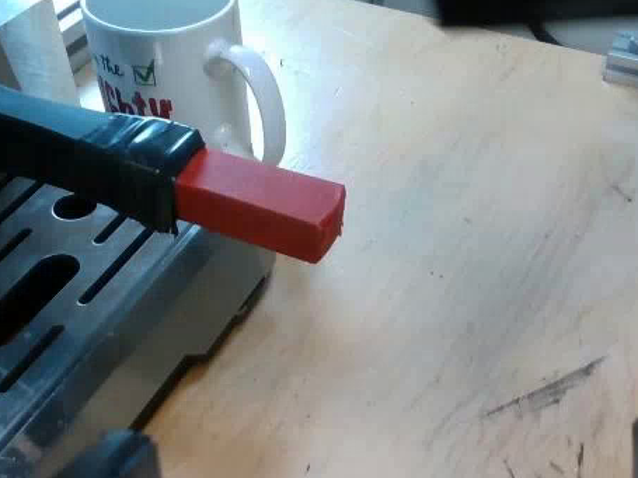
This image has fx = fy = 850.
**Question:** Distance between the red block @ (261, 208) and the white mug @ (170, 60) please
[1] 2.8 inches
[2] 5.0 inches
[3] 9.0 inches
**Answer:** [3] 9.0 inches

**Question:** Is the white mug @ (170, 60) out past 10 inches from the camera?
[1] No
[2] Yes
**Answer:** [2] Yes

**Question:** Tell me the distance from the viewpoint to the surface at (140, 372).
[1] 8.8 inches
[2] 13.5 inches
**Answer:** [2] 13.5 inches

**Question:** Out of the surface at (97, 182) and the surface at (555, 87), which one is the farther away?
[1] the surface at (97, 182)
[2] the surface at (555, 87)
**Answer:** [2] the surface at (555, 87)

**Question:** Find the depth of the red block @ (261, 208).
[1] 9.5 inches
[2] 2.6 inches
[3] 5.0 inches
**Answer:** [1] 9.5 inches

